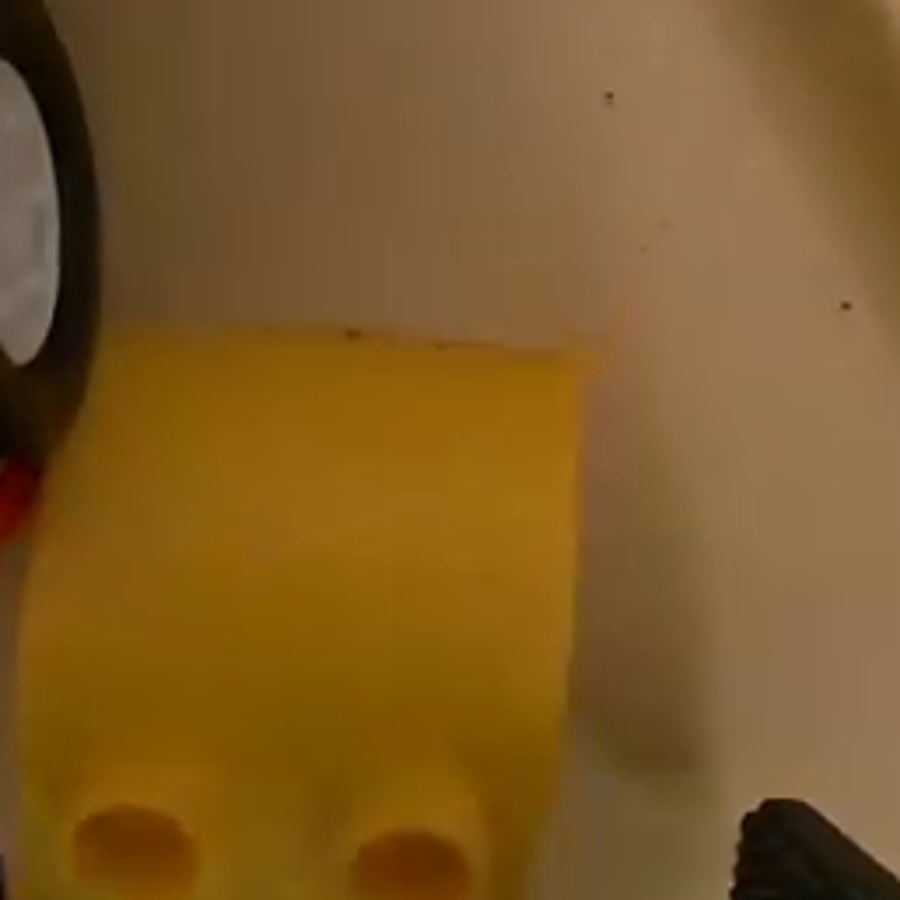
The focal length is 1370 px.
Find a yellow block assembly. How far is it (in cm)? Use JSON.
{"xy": [302, 590], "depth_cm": 7.8}
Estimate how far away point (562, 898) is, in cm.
11.0
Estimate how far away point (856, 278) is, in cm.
8.8
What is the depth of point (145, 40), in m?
0.09
